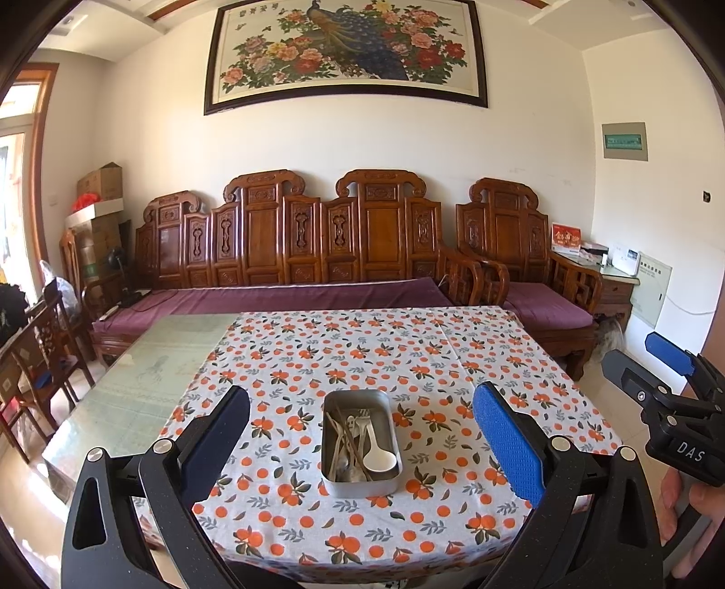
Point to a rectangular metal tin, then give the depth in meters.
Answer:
[361,485], 0.343 meters

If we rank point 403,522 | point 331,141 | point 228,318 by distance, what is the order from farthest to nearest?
point 331,141 → point 228,318 → point 403,522

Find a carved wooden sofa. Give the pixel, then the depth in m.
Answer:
[317,254], 1.563 m

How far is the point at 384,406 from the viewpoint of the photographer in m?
0.531

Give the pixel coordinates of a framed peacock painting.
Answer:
(347,50)

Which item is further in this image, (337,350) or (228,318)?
(228,318)

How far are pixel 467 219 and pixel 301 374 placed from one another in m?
1.378

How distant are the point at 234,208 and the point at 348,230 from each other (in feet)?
2.377

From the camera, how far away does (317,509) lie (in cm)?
34.2

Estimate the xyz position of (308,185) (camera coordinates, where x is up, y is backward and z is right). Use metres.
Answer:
(0.725, -1.522, -0.316)

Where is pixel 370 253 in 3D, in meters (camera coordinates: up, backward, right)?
(0.313, -1.574, 0.048)

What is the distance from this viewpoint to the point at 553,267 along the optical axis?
1.516 metres

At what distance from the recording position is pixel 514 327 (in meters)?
0.848

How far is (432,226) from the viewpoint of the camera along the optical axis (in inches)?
60.96

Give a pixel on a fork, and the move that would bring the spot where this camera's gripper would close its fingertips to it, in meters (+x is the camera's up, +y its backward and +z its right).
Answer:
(363, 424), offset (-0.178, -0.351, 0.002)

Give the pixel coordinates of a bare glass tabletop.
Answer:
(150, 376)

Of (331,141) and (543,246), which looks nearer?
(331,141)

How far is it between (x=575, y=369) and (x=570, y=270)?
589 mm

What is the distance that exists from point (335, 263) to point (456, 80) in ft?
4.641

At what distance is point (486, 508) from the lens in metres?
0.321

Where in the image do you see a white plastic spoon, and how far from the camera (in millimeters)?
(379,458), 419 millimeters

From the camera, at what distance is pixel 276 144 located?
1.408 metres

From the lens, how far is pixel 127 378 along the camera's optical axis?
1.890 ft
